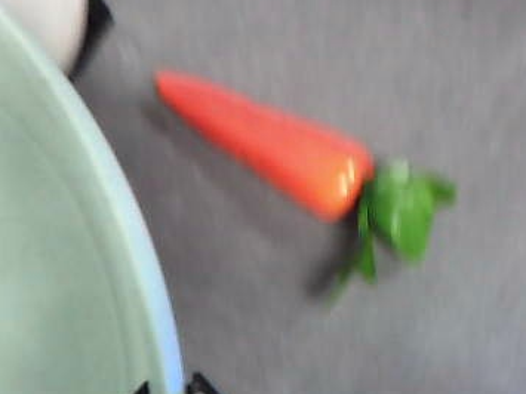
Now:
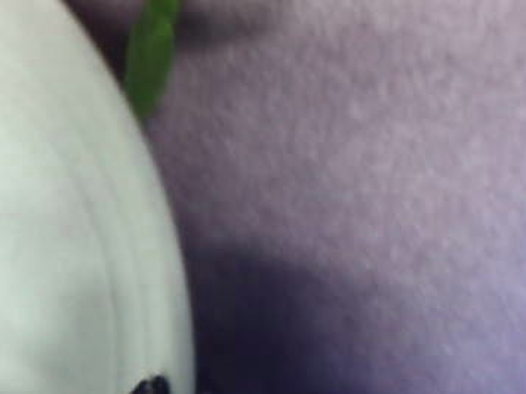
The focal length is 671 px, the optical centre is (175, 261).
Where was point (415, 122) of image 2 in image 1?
[444, 330]
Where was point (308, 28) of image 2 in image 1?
[408, 281]
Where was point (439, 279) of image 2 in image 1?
[443, 393]
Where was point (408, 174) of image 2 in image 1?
[438, 349]
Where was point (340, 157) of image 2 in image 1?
[412, 336]
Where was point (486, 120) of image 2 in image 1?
[471, 337]
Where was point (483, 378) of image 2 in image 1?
out of view
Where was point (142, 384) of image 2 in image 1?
on the gripper
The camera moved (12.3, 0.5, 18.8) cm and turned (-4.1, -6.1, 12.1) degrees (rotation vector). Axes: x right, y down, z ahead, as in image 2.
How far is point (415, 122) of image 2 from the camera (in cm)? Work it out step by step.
Match in image 1: (444, 330)
Lens distortion: small
Without the rotation = (444, 330) rotated by (4.1, 6.1, -12.1) degrees = (534, 216)
Shift in x = 534 - 415 = 119 px
Pixels from centre = 534 - 175 = 359 px
Depth = (focal length * move right - pixels from centre * move ahead) / shift = (671 * 12.3 - 359 * 18.8) / 119 = (8253.3 - 6749.2) / 119 = 1504.1 / 119 = 12.6 cm
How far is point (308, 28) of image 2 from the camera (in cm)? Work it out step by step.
Match in image 1: (408, 281)
Lens distortion: small
Without the rotation = (408, 281) rotated by (4.1, 6.1, -12.1) degrees = (486, 174)
Shift in x = 486 - 308 = 178 px
Pixels from centre = 486 - 175 = 311 px
Depth = (focal length * move right - pixels from centre * move ahead) / shift = (671 * 12.3 - 311 * 18.8) / 178 = (8253.3 - 5846.8) / 178 = 2406.5 / 178 = 13.5 cm
